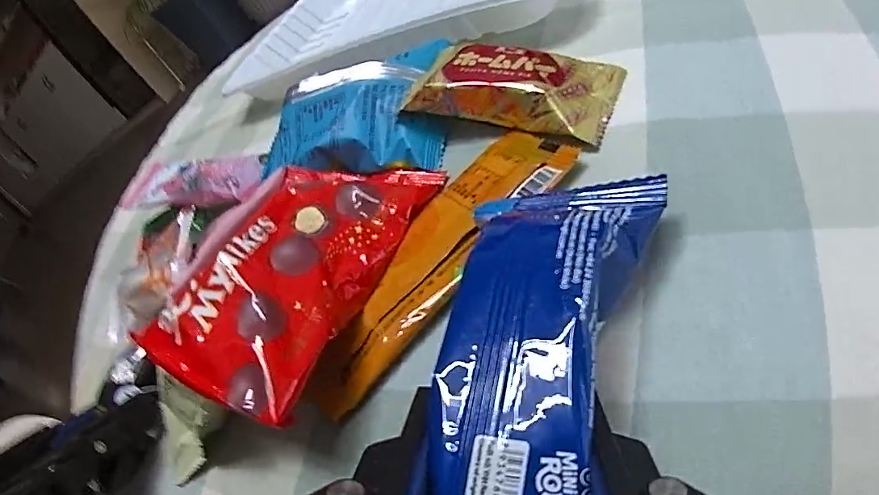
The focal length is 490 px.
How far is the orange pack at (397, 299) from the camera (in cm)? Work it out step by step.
True span ≈ 11.9 cm
Edges: (311, 393), (543, 140)
Apparent span = √((543 - 311)² + (393 - 140)²) = 343 px
Depth = focal length × true span / apparent span = 490 × 11.9 / 343 = 17.0 cm
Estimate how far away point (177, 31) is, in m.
1.95
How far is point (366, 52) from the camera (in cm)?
24.8
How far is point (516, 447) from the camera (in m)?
0.09
